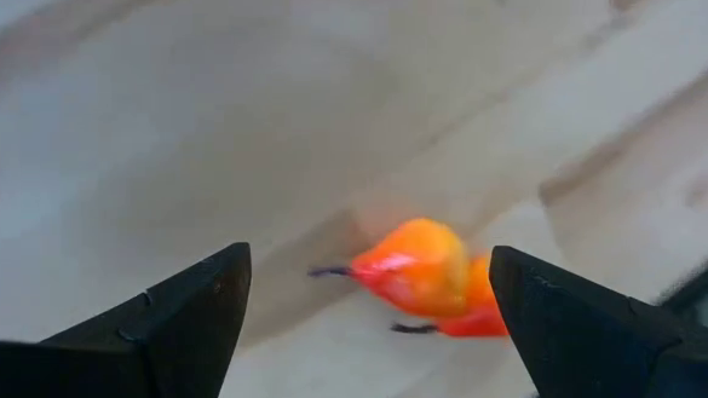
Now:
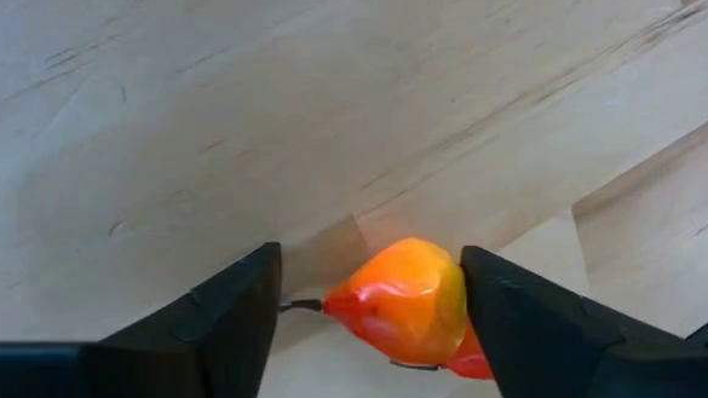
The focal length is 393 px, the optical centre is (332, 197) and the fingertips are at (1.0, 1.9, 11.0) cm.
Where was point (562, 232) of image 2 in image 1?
[534, 209]
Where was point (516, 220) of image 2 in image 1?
[494, 200]
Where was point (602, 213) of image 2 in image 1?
[567, 193]
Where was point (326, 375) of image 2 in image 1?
[345, 338]
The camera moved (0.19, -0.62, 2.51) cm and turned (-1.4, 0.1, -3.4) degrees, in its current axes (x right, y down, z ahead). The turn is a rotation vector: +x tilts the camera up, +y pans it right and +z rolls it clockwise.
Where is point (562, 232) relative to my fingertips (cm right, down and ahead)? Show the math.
Match in image 1: (534, 209)
Lens distortion: small
Without the rotation = (534, 209) rotated by (1.4, -0.1, 3.4) degrees = (532, 211)
Shift in x = 532 − 562 = -30 px
Pixels from centre = 532 − 332 = 200 px
Depth = (focal length × move right − pixels from centre × move ahead) ÷ shift = (393 × 0.19 − 200 × 2.51) ÷ (-30) = (74.67 − 502) ÷ (-30) = -427.33 ÷ (-30) = 14.2 cm
Right of the camera = (x − centre x) × depth ÷ focal length = (562 − 332) × 14.2 ÷ 393 = 8.3 cm
Down from the camera = (y − centre y) × depth ÷ focal length = (232 − 197) × 14.2 ÷ 393 = 1.3 cm
From the fingertips = (right, down, depth) − fingertips = (8.3, 1.3, 14.2) − (1.0, 1.9, 11.0) = (7.3, -0.6, 3.2) cm
Between the fingers? no
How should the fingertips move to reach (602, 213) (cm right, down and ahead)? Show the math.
Match in image 1: (567, 193)
Lens distortion: small
Without the rotation = (567, 193) rotated by (1.4, -0.1, 3.4) degrees = (566, 197)
Shift in x = 566 − 602 = -36 px
Pixels from centre = 566 − 332 = 234 px
Depth = (focal length × move right − pixels from centre × move ahead) ÷ shift = (393 × 0.19 − 234 × 2.51) ÷ (-36) = (74.67 − 587.34) ÷ (-36) = -512.67 ÷ (-36) = 14.2 cm
Right of the camera = (x − centre x) × depth ÷ focal length = (602 − 332) × 14.2 ÷ 393 = 9.8 cm
Down from the camera = (y − centre y) × depth ÷ focal length = (213 − 197) × 14.2 ÷ 393 = 0.6 cm
From the fingertips = (right, down, depth) − fingertips = (9.8, 0.6, 14.2) − (1.0, 1.9, 11.0) = (8.8, -1.3, 3.2) cm
Between the fingers? no
